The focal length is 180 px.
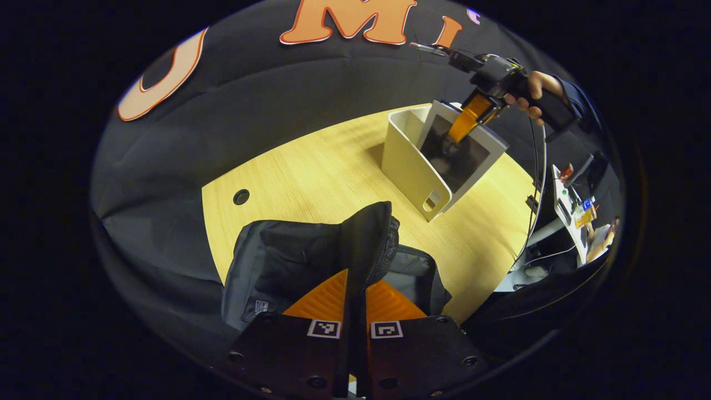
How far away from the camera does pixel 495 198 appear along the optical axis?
18.37 inches

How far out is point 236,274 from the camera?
25.1 cm

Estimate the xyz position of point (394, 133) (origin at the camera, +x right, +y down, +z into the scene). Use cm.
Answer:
(9.0, -17.5, 35.8)

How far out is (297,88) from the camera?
367 millimetres

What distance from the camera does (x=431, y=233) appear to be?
402 millimetres

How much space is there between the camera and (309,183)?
1.542 feet

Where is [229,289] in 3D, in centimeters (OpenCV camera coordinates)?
(-22.7, 18.0, 22.9)

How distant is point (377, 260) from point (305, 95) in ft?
1.672

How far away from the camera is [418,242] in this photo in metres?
0.388

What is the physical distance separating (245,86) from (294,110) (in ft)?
0.599

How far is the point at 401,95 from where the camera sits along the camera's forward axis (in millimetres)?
596

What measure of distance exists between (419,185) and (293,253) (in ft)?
1.034

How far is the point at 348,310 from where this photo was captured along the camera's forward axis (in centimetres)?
8.4

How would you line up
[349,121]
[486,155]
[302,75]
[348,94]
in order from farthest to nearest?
[349,121]
[348,94]
[302,75]
[486,155]

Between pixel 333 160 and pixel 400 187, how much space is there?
221 millimetres

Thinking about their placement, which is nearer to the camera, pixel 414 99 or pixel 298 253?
pixel 298 253

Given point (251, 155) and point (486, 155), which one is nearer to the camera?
point (486, 155)

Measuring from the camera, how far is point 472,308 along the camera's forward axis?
29.2 centimetres

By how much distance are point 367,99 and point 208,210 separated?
2.262 feet

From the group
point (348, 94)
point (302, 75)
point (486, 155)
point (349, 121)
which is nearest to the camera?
point (486, 155)

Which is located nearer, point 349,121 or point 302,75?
point 302,75

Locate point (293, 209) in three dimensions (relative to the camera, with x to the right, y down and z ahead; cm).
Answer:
(-15.2, 1.7, 42.6)

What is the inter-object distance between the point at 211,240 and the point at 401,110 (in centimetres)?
62.3
